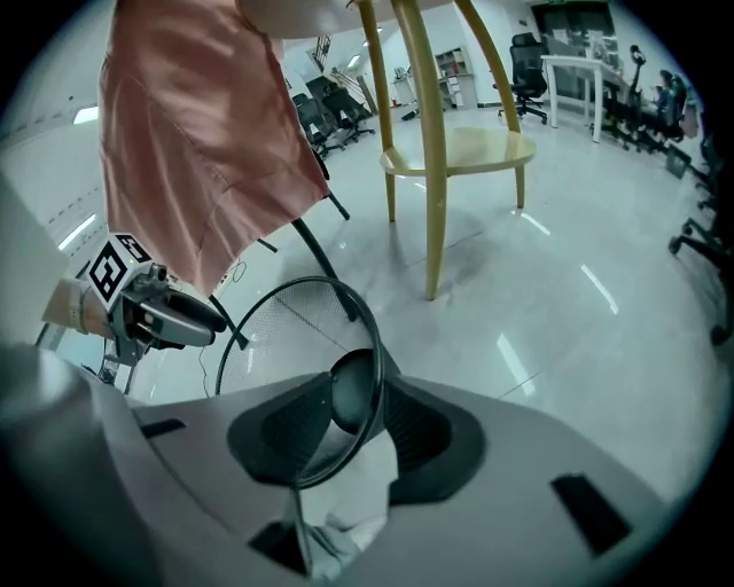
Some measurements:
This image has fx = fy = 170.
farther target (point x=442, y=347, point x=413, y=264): Point x=413, y=264.
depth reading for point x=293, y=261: 815 mm.
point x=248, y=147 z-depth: 218 mm.
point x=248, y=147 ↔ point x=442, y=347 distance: 549 mm.
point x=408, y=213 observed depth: 667 mm.
